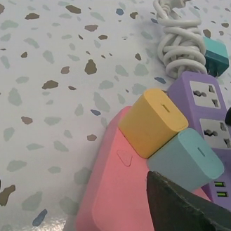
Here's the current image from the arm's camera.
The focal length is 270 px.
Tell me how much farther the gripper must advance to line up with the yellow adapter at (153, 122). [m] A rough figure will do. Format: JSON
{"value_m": 0.07}

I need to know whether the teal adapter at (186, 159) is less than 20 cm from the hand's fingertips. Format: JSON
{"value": true}

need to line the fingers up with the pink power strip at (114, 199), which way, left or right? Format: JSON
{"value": "right"}

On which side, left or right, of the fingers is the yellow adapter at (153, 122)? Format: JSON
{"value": "right"}

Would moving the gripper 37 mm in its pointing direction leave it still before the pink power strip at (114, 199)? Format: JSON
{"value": false}

